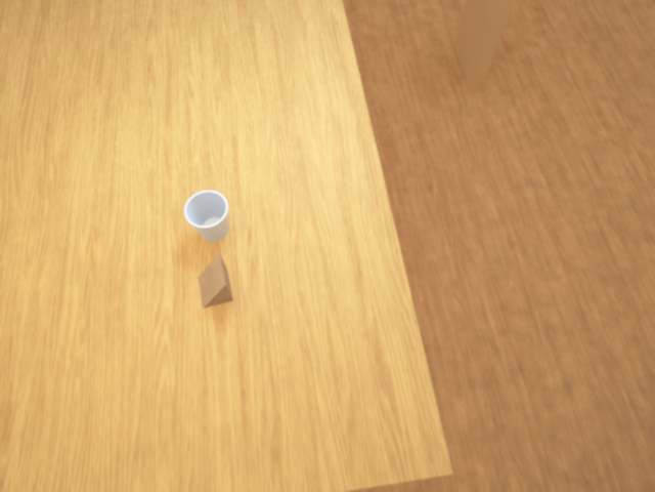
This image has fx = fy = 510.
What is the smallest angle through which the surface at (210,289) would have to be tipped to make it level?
54°
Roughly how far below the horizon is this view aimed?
63°
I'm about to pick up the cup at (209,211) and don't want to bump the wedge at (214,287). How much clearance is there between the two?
57mm
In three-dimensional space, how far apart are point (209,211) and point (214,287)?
183mm
